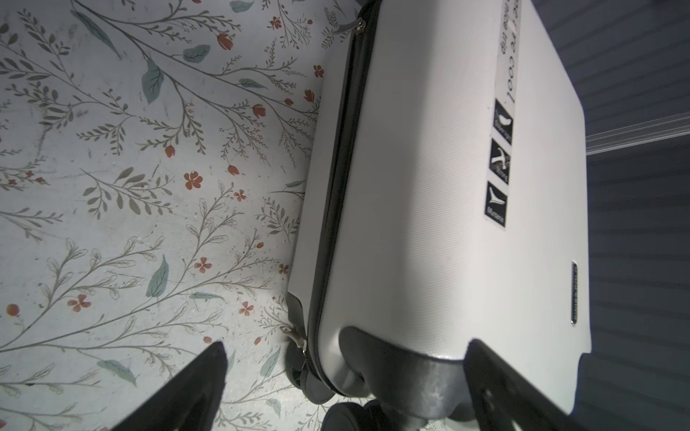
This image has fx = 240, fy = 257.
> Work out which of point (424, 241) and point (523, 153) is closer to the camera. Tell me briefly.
Point (424, 241), it seems.
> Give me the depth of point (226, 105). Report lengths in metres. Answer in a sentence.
It's 0.264 meters away.
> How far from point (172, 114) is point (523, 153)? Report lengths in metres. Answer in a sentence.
They're about 0.306 meters apart.
